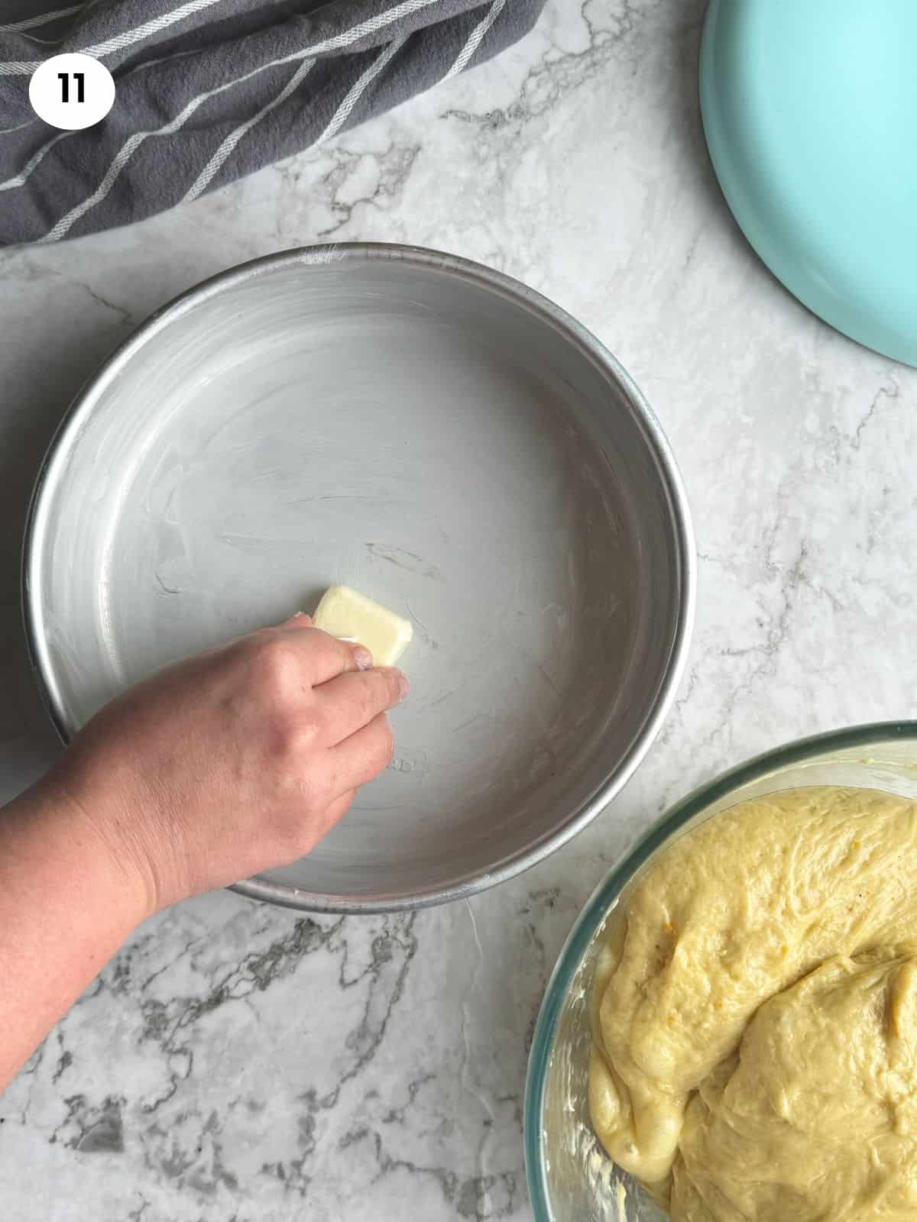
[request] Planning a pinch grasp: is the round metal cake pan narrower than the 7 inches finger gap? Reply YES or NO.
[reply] NO
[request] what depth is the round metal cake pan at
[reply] Depth: 22.6 inches.
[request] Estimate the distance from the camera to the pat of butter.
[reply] 21.7 inches from the camera.
